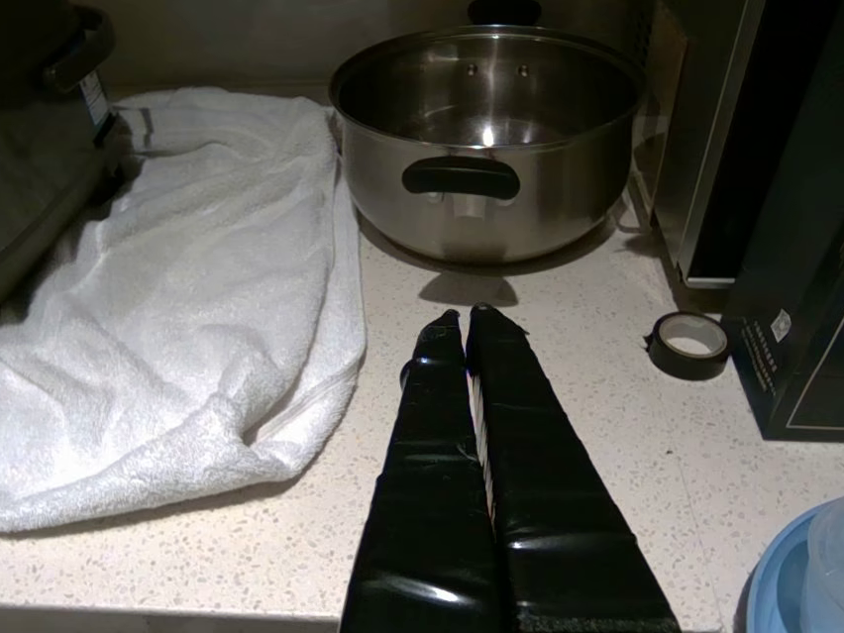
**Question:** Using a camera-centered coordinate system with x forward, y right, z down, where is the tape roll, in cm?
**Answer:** 44.7, 19.4, -1.1

